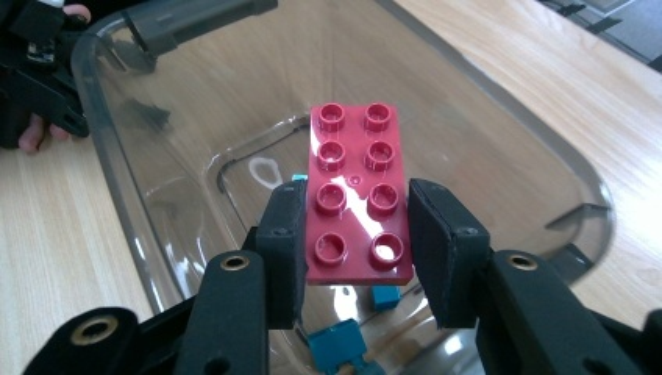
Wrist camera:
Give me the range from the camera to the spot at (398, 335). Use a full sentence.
In this image, the depth of the spot at (398, 335) is roughly 22.1 cm.
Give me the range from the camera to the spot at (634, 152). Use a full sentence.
In this image, the depth of the spot at (634, 152) is roughly 28.4 cm.
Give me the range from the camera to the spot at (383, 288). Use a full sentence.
In this image, the depth of the spot at (383, 288) is roughly 22.2 cm.
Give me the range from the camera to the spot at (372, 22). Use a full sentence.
In this image, the depth of the spot at (372, 22) is roughly 20.1 cm.
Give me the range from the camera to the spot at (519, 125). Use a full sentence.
In this image, the depth of the spot at (519, 125) is roughly 14.5 cm.
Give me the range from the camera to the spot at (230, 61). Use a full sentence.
In this image, the depth of the spot at (230, 61) is roughly 24.5 cm.
